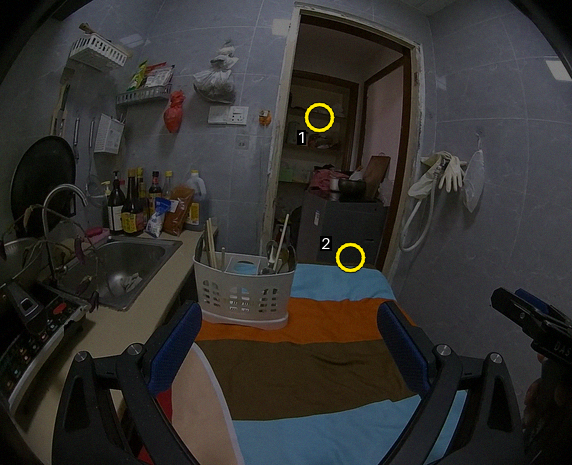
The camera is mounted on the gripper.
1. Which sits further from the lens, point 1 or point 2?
point 1
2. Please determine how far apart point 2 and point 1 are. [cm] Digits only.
151.0
